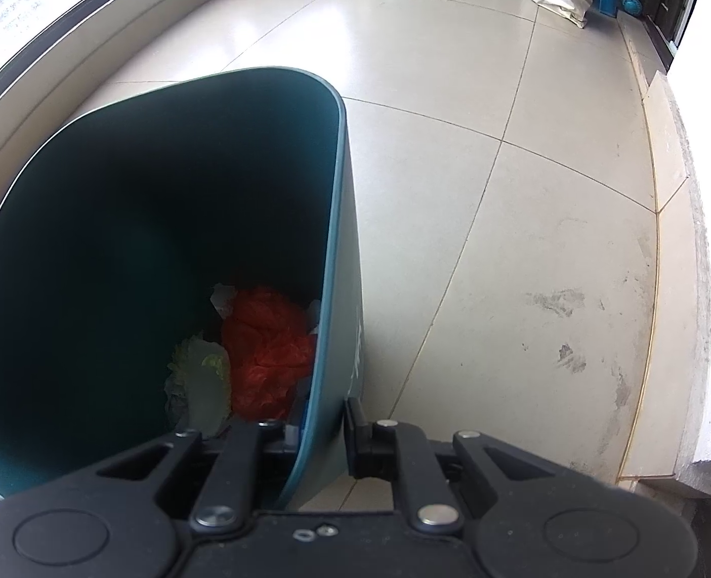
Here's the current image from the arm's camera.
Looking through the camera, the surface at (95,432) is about 22.5 centimetres away.
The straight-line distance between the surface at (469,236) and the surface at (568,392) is 23.0 centimetres.
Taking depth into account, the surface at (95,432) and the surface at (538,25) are 123.0 centimetres apart.
